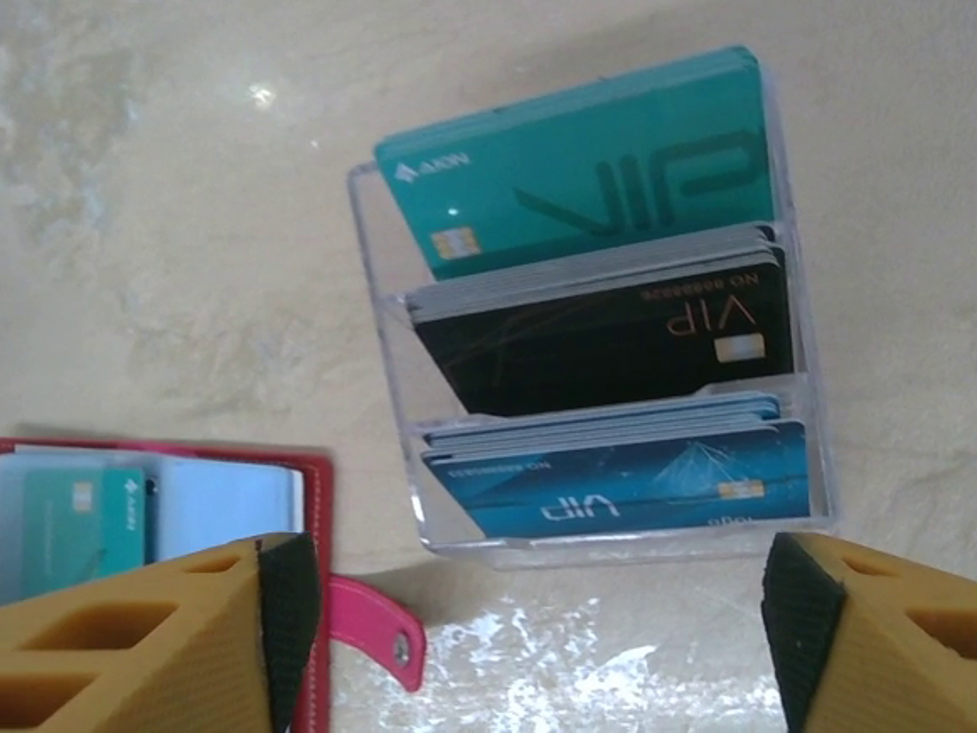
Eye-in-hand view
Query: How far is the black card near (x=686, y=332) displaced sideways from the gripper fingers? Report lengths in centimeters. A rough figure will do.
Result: That's 3 centimeters to the right.
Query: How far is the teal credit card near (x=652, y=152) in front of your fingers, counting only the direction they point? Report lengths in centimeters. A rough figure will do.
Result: It's 8 centimeters.
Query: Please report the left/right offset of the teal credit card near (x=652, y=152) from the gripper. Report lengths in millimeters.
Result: That's 24 millimeters to the right.
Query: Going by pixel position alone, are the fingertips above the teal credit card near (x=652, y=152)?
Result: No.
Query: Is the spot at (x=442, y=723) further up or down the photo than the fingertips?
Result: The spot at (x=442, y=723) is further down in the photo.
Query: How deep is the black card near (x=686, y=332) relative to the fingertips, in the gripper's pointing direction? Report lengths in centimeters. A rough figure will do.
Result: Looks like 7 centimeters.
